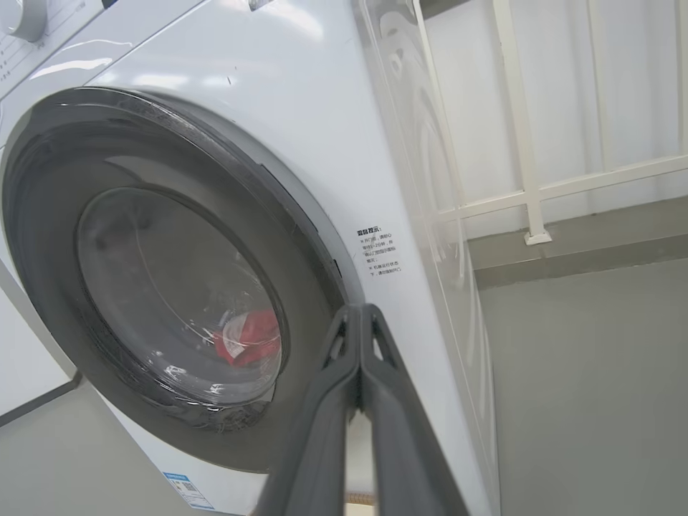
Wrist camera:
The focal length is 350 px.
**Question:** When you look at this photo, can you tell me which of the two, the point at (54, 111) or the white railing near (536, 186), is positioned farther away from the camera that took it?
**Answer:** The white railing near (536, 186).

**Question:** Work out which of the point at (615, 370) and the point at (628, 184) is closer to the camera.
**Answer:** The point at (615, 370).

**Question:** Report the depth value at the point at (597, 77).
**Answer:** 887 millimeters.

**Question:** Which is closest to the camera between the point at (27, 475) and the point at (591, 29)?
**Answer:** The point at (591, 29).

**Question:** What's the distance between the white railing near (536, 186) and the point at (615, 370)?
**Answer:** 560 millimeters.

**Question:** How far would I have to move to get from the point at (597, 77) to the point at (628, 184) in a straight line?
**Answer:** 351 millimeters.

